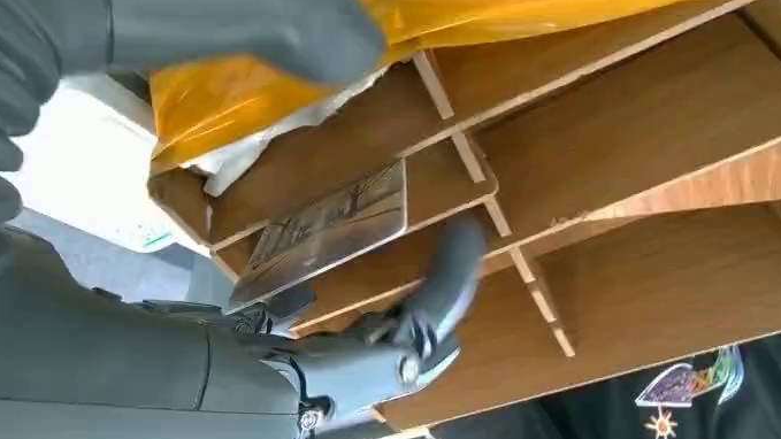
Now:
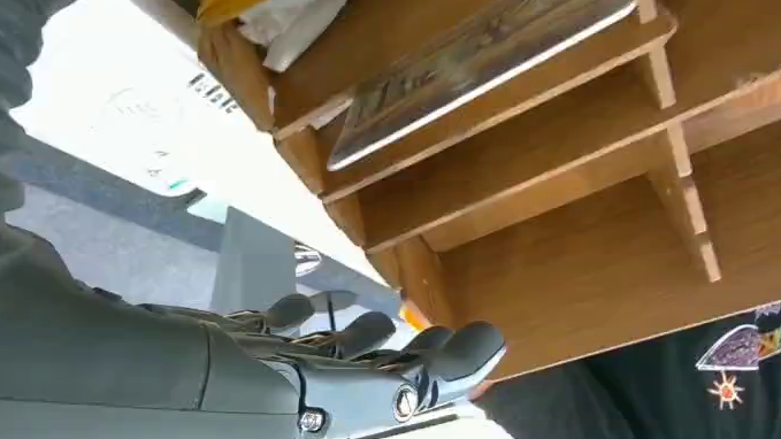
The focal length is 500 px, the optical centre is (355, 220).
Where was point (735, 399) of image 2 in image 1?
[669, 433]
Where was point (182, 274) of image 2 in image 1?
[156, 291]
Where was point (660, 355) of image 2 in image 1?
[604, 392]
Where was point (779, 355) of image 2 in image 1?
[710, 392]
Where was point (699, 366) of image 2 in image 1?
[638, 401]
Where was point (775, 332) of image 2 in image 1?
[709, 370]
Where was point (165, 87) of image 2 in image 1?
[138, 180]
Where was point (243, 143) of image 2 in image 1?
hidden
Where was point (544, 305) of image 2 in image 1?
[453, 366]
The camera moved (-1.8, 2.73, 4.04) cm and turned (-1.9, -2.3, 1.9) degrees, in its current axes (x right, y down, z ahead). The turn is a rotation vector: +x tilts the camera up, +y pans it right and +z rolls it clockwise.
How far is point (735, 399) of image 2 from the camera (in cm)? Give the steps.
Same point in image 1: (669, 433)
Lens distortion: small
Without the rotation = (669, 433) rotated by (1.9, 2.3, -1.9) degrees = (700, 408)
Shift in x = 700 - 735 = -35 px
Pixels from centre = 700 - 355 = 345 px
Depth = (focal length * move right - pixels from centre * move ahead) / shift = (500 * (-1.8) - 345 * 4.04) / (-35) = (-900 - 1393.8) / (-35) = -2293.8 / (-35) = 65.5 cm
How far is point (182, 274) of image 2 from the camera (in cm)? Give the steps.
Same point in image 1: (156, 291)
Lens distortion: small
Without the rotation = (156, 291) rotated by (1.9, 2.3, -1.9) degrees = (182, 279)
Shift in y = 279 - 274 = 5 px, too small to triangulate
Estimated depth ~ 202.8 cm
